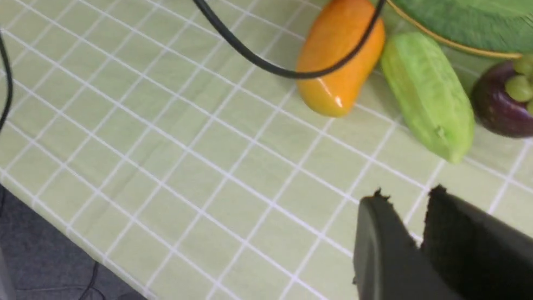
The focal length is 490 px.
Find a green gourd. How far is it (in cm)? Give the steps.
Pixel: (422, 78)
Endpoints: (399, 34), (461, 159)
Size in the image = √((461 − 399)² + (159 − 34)²) = 140 px
True size ≈ 11.6 cm
Distance = focal length × true size ÷ size in the image = 490 × 11.6 ÷ 140 = 40.6 cm
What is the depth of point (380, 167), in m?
0.415
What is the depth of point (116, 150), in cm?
47.7
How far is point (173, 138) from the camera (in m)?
0.471
